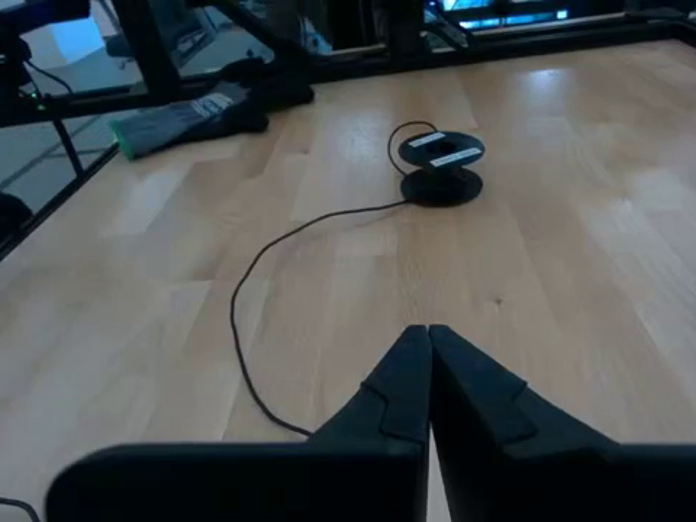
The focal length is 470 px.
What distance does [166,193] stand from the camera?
0.465 m

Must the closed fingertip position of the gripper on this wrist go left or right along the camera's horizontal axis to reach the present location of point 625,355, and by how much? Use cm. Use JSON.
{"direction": "right", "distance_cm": 12.2}

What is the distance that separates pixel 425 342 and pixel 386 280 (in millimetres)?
214

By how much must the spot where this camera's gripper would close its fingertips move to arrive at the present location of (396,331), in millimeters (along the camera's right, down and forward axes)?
(9, 21, 161)

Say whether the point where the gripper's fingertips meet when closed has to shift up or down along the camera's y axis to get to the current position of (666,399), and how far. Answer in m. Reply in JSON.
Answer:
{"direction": "down", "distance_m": 0.045}

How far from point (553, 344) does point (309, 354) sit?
0.435 feet

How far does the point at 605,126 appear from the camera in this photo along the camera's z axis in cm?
42.6

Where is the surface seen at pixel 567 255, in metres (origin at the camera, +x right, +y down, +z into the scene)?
(0.142, -0.003, 0.295)

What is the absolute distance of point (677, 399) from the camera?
0.203 metres

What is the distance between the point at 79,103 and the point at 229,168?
388 mm

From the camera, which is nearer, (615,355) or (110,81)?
(615,355)

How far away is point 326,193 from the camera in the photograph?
1.354ft

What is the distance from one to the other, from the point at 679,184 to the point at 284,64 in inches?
19.79

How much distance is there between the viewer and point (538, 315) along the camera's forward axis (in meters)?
0.259

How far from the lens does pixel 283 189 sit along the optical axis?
431mm

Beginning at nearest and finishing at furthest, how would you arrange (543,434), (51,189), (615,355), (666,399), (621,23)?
(543,434), (666,399), (615,355), (51,189), (621,23)

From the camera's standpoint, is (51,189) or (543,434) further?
(51,189)

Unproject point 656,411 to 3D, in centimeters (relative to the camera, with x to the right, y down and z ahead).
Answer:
(13.9, 6.8, 20.1)

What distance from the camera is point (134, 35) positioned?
2.169 ft

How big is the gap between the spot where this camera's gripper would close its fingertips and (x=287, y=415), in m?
0.149

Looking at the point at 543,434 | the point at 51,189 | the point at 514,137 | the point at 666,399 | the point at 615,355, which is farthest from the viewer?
the point at 51,189

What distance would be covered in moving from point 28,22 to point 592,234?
781 mm

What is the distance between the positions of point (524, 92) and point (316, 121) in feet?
0.789

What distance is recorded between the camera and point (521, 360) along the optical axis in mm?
237

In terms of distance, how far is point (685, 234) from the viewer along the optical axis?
29.0 centimetres

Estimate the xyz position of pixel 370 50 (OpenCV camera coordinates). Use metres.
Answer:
(0.034, -0.305, 0.680)

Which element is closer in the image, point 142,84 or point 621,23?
point 621,23
